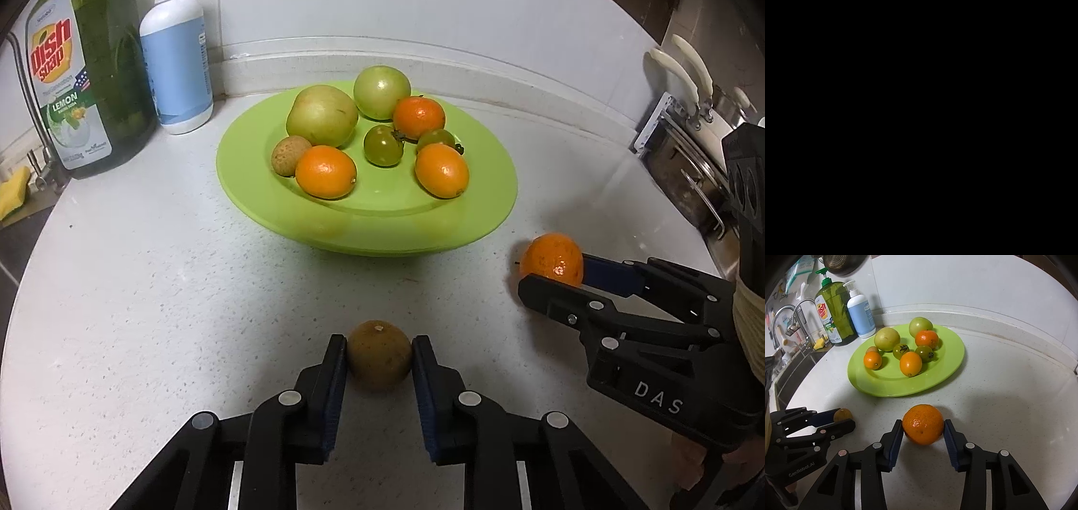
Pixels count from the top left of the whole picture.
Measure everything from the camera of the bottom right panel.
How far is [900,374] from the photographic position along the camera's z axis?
0.608ft

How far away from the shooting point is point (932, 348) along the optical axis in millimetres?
202

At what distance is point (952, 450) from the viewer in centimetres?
8.1

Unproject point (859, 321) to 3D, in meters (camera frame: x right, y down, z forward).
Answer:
(-0.173, -0.187, 0.258)

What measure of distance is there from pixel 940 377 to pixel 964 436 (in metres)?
0.085

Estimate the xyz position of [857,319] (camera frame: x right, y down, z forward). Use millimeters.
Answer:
(-179, -191, 252)

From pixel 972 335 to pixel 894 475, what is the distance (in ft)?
1.010

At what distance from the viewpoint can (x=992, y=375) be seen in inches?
6.79

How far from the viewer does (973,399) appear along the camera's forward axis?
151 millimetres

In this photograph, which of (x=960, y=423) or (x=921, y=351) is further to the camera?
(x=921, y=351)

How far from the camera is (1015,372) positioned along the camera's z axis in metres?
0.173

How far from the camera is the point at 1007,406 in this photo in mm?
137

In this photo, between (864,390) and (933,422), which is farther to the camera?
(864,390)

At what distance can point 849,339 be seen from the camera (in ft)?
0.993

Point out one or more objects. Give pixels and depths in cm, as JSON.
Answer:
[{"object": "loose tangerine", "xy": [923, 424], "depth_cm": 10.3}]

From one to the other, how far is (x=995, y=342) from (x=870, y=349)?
0.907ft

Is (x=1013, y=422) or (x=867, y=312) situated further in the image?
(x=867, y=312)

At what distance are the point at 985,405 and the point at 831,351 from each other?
44.9cm
